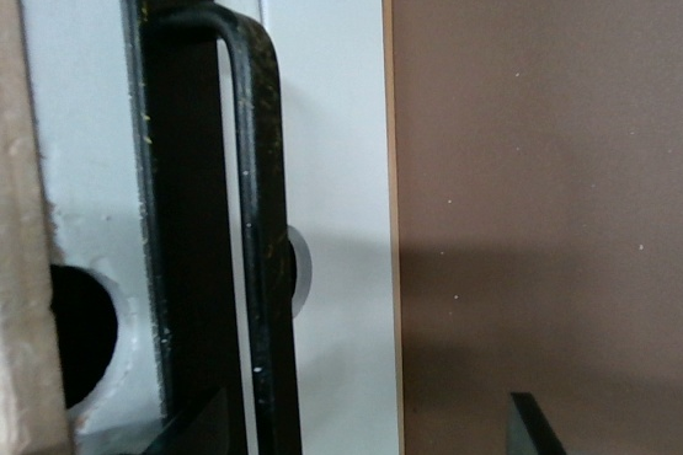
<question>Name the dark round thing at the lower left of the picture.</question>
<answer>a round hole</answer>
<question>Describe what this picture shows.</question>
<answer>A close-up view shows a worn black bar handle in front of a pale panel with round holes, beside a plain brown surface with small light specks.</answer>
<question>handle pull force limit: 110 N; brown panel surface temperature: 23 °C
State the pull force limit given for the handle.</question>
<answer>The handle's pull force limit is 110 N.</answer>
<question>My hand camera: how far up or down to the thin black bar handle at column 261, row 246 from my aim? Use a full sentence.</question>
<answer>In end-effector coordinates, the vertical delta from the gripper's pointing axis to the thin black bar handle at column 261, row 246 is 0.063 m up.</answer>
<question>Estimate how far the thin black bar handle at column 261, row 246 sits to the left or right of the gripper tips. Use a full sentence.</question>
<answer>Laterally, the thin black bar handle at column 261, row 246 lies away from the gripper tips by 0.025 m left.</answer>
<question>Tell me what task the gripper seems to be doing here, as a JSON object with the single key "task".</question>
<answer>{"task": "reaching toward a handle, possibly to open a door or drawer"}</answer>
